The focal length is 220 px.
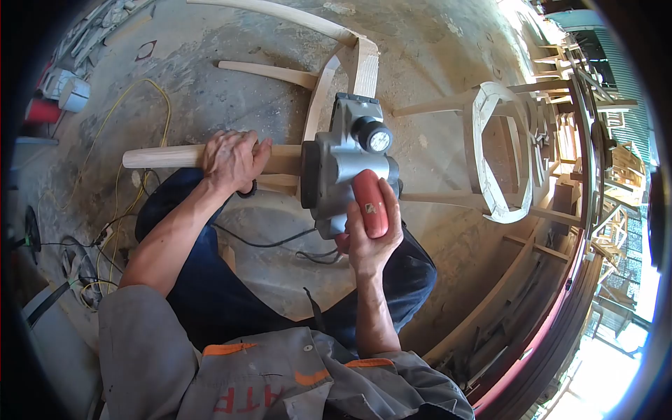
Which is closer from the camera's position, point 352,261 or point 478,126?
point 352,261

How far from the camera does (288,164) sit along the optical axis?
0.38 m

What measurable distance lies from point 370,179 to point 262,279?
723 millimetres

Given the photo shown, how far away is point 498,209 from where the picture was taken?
575 millimetres

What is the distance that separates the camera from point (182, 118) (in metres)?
0.62

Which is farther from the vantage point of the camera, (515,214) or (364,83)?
(515,214)

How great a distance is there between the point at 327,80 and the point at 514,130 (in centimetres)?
100.3

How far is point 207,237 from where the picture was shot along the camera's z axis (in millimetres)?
339

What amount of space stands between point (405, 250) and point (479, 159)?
0.35m

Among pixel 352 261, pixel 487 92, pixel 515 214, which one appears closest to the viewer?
pixel 352 261

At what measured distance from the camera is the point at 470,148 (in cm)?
49.4

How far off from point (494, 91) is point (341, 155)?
0.66 meters

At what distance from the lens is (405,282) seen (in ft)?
1.68

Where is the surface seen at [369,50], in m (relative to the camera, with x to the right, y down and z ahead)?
(0.068, -0.344, 0.332)

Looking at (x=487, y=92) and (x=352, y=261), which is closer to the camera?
(x=352, y=261)

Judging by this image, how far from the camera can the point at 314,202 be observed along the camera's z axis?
0.36m

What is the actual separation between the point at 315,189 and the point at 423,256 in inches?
14.96

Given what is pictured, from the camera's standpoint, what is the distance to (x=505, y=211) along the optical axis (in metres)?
0.59

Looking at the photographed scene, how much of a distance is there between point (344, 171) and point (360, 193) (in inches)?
1.46

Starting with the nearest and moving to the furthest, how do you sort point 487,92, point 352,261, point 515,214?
point 352,261
point 487,92
point 515,214

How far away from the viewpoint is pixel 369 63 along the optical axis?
1.088ft

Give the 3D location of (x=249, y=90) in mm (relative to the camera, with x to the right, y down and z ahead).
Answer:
(-338, -507, 679)

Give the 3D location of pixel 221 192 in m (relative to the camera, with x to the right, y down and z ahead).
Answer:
(-0.175, -0.042, 0.296)
